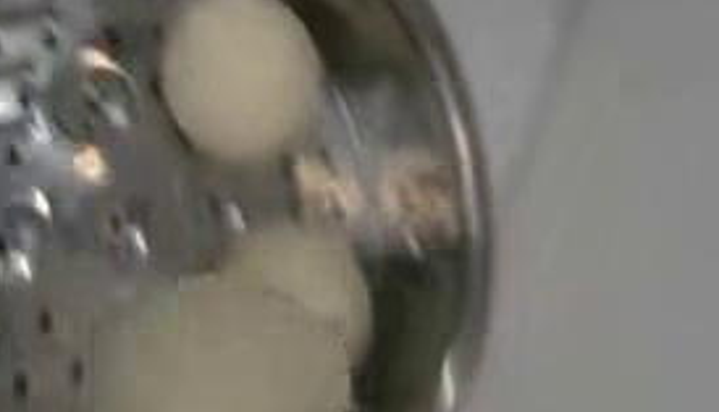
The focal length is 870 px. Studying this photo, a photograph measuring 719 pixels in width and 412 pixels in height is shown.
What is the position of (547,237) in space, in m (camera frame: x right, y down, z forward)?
(0.136, 0.025, 0.690)

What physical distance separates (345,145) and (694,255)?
27.5 cm

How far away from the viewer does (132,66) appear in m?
0.373

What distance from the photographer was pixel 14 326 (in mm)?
324

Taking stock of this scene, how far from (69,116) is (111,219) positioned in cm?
4.7

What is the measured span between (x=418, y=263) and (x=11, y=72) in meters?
0.205

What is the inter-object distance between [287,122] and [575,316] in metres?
0.327

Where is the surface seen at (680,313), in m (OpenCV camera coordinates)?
(0.192, 0.067, 0.575)

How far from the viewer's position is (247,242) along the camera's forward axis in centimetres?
39.2

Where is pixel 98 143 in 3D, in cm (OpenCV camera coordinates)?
(-11.1, -2.7, 35.7)

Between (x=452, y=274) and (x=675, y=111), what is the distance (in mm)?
339

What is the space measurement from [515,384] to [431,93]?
290mm

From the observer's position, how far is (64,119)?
0.349 metres

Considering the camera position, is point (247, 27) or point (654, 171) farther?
point (654, 171)

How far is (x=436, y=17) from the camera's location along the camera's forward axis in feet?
1.306

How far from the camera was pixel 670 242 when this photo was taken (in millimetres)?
612

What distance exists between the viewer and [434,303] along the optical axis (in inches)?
16.24

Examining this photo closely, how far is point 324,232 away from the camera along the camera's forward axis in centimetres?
41.0

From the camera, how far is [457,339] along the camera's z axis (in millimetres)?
401
